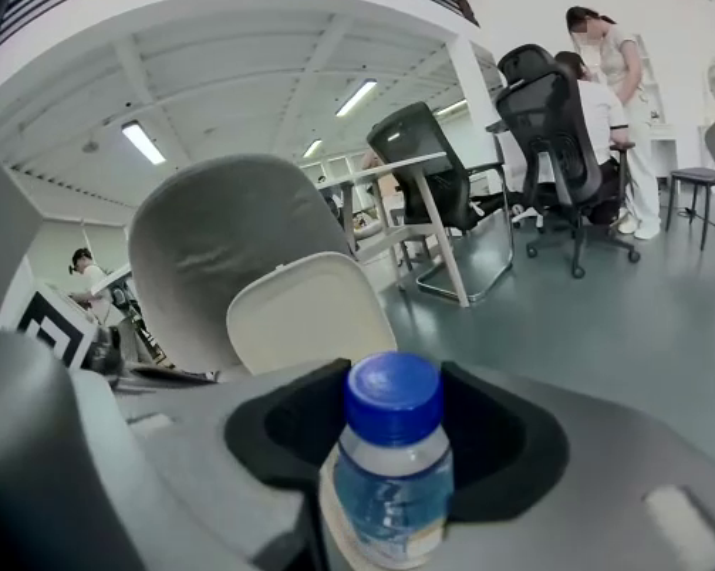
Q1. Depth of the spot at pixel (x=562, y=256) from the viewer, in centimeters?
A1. Maybe 97.7 centimeters.

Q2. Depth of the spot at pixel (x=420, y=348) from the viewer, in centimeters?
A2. Maybe 96.1 centimeters.

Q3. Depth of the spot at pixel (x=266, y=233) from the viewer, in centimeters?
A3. Maybe 26.7 centimeters.

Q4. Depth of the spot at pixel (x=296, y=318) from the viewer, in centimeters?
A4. Maybe 26.9 centimeters.

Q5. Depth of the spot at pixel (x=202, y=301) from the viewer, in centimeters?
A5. Maybe 25.2 centimeters.

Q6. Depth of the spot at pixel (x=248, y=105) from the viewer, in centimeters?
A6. Maybe 242.9 centimeters.

